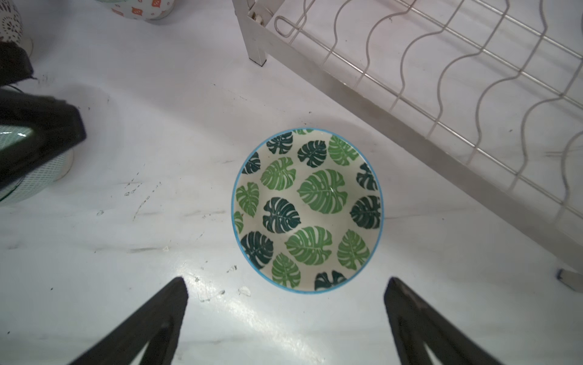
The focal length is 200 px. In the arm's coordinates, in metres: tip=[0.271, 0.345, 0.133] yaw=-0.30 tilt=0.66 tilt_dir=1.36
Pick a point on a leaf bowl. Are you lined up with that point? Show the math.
Leaf bowl: pixel (306, 204)
Where the gripper would land, going straight down: (289, 252)
Offset right in the picture ~ 0.018 m
Offset up in the picture ~ 0.041 m
Picture right, in the arm's axes = (cos(yaw), sin(yaw)) = (cos(-0.30), sin(-0.30)) = (0.955, -0.296)
Picture up, in the arm's axes = (-sin(yaw), cos(yaw)) = (0.296, 0.955)
Move = offset right * picture right + offset up * picture up = 0.018 * (0.955, -0.296) + 0.041 * (0.296, 0.955) = (0.029, 0.034) m
Target = tip + move = (0.271, 0.345) + (0.029, 0.034) = (0.300, 0.379) m
Length of the move = sqrt(0.029**2 + 0.034**2) = 0.045 m
Lined up (within 0.02 m)? 0.045 >= 0.02, so no
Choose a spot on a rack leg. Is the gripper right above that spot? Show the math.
Rack leg: pixel (256, 58)
Where the gripper would land, going straight down: (289, 252)
Offset right in the picture ~ -0.036 m
Offset up in the picture ~ 0.198 m
Picture right, in the arm's axes = (cos(yaw), sin(yaw)) = (cos(-0.30), sin(-0.30)) = (0.955, -0.296)
Picture up, in the arm's axes = (-sin(yaw), cos(yaw)) = (0.296, 0.955)
Move = offset right * picture right + offset up * picture up = -0.036 * (0.955, -0.296) + 0.198 * (0.296, 0.955) = (0.024, 0.200) m
Target = tip + move = (0.271, 0.345) + (0.024, 0.200) = (0.295, 0.545) m
Length of the move = sqrt(0.024**2 + 0.200**2) = 0.201 m
Lined up (within 0.02 m)? 0.201 >= 0.02, so no
